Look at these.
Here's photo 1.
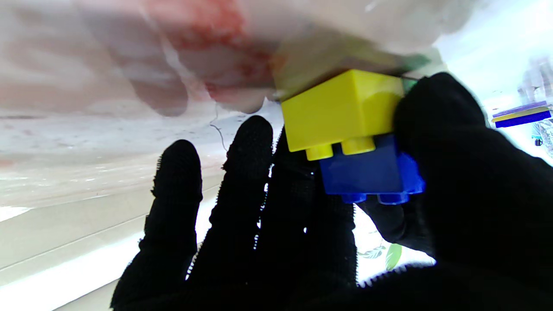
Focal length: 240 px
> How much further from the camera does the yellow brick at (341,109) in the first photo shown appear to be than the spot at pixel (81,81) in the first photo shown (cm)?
2.5 cm
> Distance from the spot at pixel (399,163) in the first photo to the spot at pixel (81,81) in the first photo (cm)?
8.7 cm
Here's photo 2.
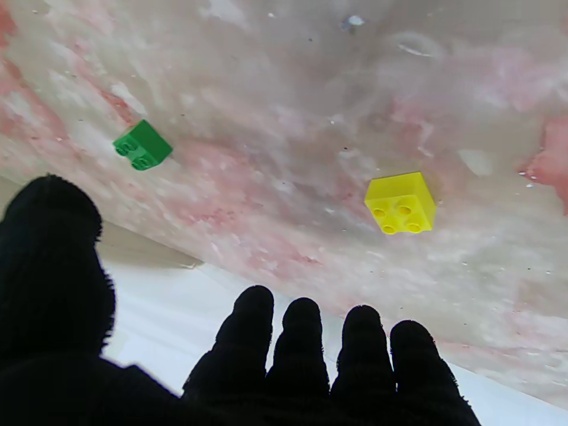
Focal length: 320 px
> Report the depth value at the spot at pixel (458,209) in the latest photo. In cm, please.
20.7 cm
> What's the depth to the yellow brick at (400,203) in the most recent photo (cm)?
19.6 cm
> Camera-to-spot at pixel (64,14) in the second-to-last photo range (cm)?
3.2 cm
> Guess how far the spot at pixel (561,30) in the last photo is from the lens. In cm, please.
12.3 cm
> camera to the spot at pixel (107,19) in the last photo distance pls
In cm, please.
19.9 cm
